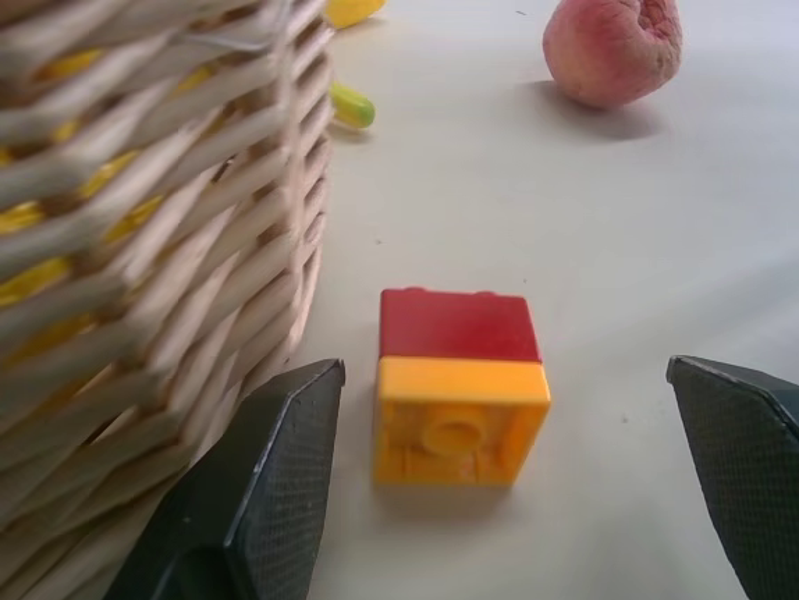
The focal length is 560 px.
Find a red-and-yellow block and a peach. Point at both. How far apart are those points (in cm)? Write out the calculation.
Red-and-yellow block: pixel (462, 383), depth ≈ 10.1 cm
Peach: pixel (610, 49), depth ≈ 22.7 cm
Offset across the image ≈ 14.3 cm
Depth offset = 22.7 - 10.1 = 12.6 cm
Distance = sqrt(offset across the image^2 + depth offset^2) = sqrt(14.3^2 + 12.6^2) = 19.1 cm
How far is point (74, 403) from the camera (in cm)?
6.6
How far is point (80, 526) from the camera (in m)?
0.08
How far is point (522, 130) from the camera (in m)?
0.24
